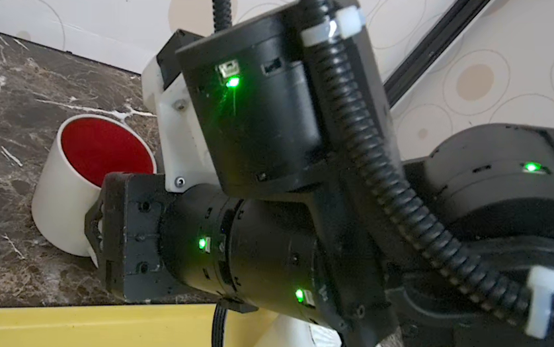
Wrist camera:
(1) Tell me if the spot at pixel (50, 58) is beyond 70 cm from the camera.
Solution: no
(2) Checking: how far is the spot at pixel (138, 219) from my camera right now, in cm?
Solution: 23.1
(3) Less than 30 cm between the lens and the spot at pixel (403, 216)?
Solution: yes
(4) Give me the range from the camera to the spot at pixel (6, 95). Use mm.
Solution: 417
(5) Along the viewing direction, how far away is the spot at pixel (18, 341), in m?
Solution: 0.271
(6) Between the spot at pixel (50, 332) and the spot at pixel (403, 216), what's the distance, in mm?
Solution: 263
